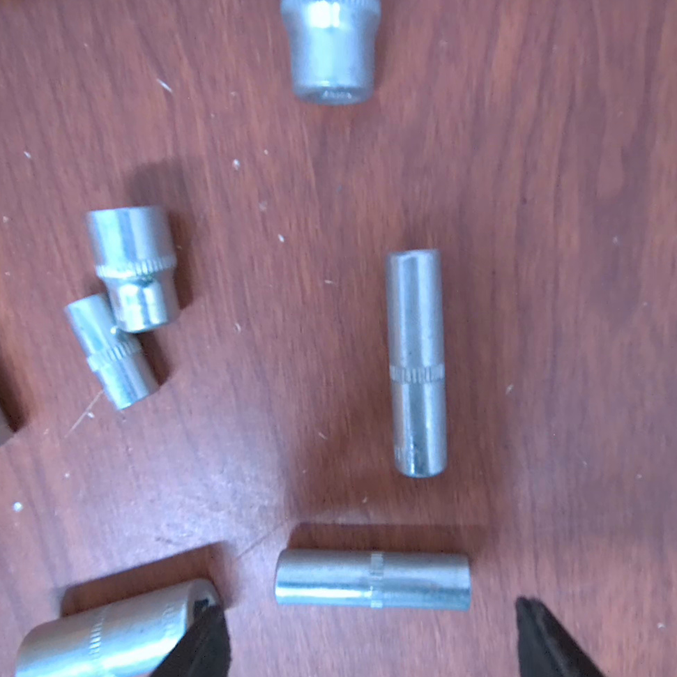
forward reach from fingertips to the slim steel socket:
14 millimetres
